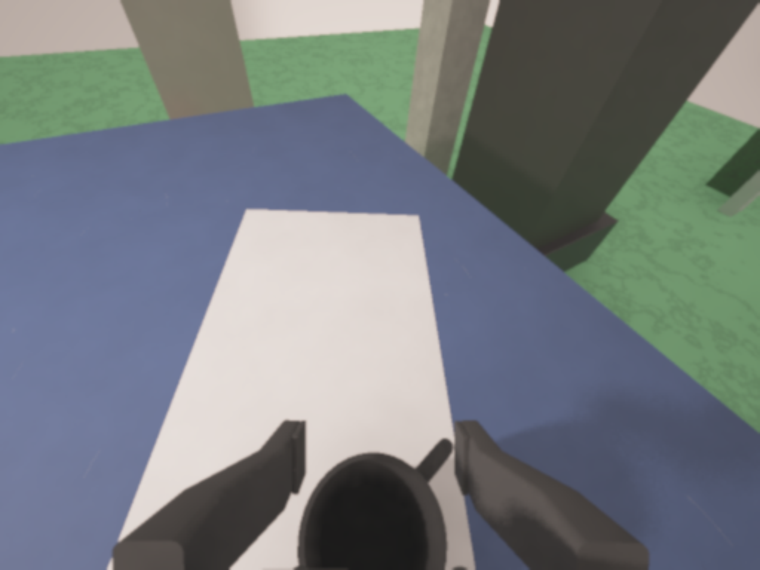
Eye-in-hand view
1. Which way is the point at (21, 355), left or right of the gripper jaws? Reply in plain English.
The point at (21, 355) lies to the gripper's left.
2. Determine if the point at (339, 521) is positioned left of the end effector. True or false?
true
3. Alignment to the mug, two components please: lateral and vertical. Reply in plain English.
To center the mug on the tool axis, the gripper moves 0.3 cm left and 9.1 cm down.
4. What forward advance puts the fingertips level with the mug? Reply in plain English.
Along the gripper's pointing direction, the mug lies ahead of the fingertips by 7.7 cm.
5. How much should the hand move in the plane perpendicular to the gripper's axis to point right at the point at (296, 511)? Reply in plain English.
For the TCP to aim directly at the point at (296, 511), the required in-plane correction is 5.9 cm left and 8.9 cm down.
